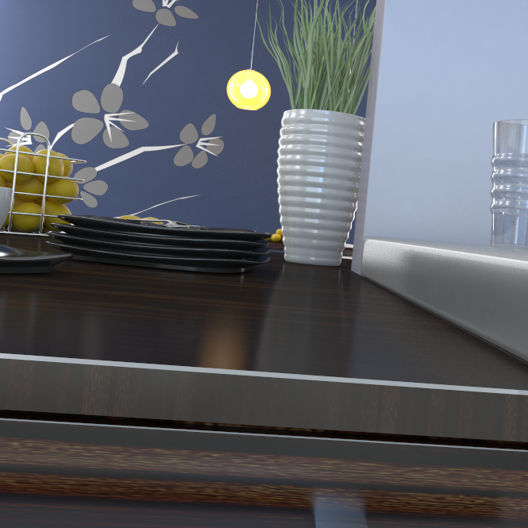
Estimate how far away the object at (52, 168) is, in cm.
124.1
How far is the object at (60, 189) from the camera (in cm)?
126.2
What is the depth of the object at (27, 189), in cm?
124.7
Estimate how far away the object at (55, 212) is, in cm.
127.6
